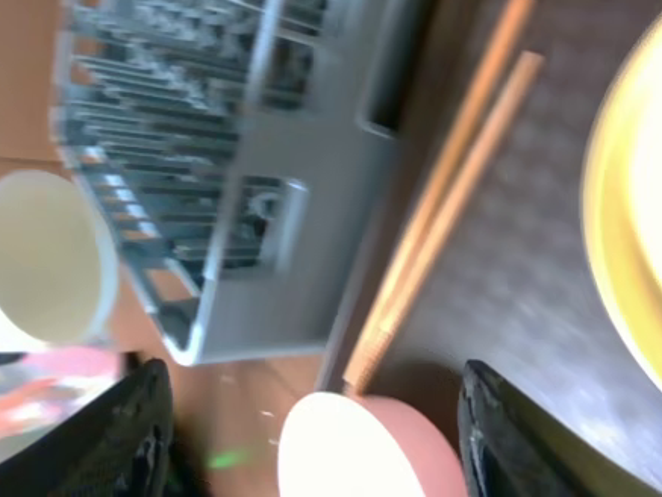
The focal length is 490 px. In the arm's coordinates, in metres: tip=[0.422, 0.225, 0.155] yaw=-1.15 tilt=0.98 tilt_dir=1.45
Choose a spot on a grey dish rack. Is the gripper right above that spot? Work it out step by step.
Grey dish rack: pixel (231, 59)
Where the gripper would land: (610, 321)
Error right in the image: about -0.300 m
Error up in the image: about 0.180 m
Image right, in the arm's axes = (cos(yaw), sin(yaw)) = (cos(-1.15), sin(-1.15)) = (0.408, -0.913)
Image up, in the arm's axes = (-sin(yaw), cos(yaw)) = (0.913, 0.408)
Move = error right * image right + error up * image up = -0.300 * (0.408, -0.913) + 0.180 * (0.913, 0.408) = (0.042, 0.347) m
New position = tip + move = (0.422, 0.225) + (0.042, 0.347) = (0.464, 0.572) m
Length of the move = sqrt(0.042^2 + 0.347^2) = 0.350 m
Lined up (within 0.02 m)? 0.350 >= 0.02, so no
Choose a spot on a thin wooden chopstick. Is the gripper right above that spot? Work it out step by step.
Thin wooden chopstick: pixel (517, 11)
Where the gripper would land: (610, 321)
Error right in the image: about -0.044 m
Error up in the image: about 0.136 m
Image right, in the arm's axes = (cos(yaw), sin(yaw)) = (cos(-1.15), sin(-1.15)) = (0.408, -0.913)
Image up, in the arm's axes = (-sin(yaw), cos(yaw)) = (0.913, 0.408)
Move = error right * image right + error up * image up = -0.044 * (0.408, -0.913) + 0.136 * (0.913, 0.408) = (0.106, 0.096) m
New position = tip + move = (0.422, 0.225) + (0.106, 0.096) = (0.528, 0.321) m
Length of the move = sqrt(0.106^2 + 0.096^2) = 0.143 m
Lined up (within 0.02 m)? 0.143 >= 0.02, so no
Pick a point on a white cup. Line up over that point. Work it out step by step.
White cup: pixel (21, 256)
Where the gripper would land: (610, 321)
Error right in the image: about -0.156 m
Error up in the image: about 0.022 m
Image right, in the arm's axes = (cos(yaw), sin(yaw)) = (cos(-1.15), sin(-1.15)) = (0.408, -0.913)
Image up, in the arm's axes = (-sin(yaw), cos(yaw)) = (0.913, 0.408)
Move = error right * image right + error up * image up = -0.156 * (0.408, -0.913) + 0.022 * (0.913, 0.408) = (-0.044, 0.151) m
New position = tip + move = (0.422, 0.225) + (-0.044, 0.151) = (0.378, 0.376) m
Length of the move = sqrt((-0.044)^2 + 0.151^2) = 0.157 m
Lined up before moving (within 0.02 m)? 0.157 >= 0.02, so no
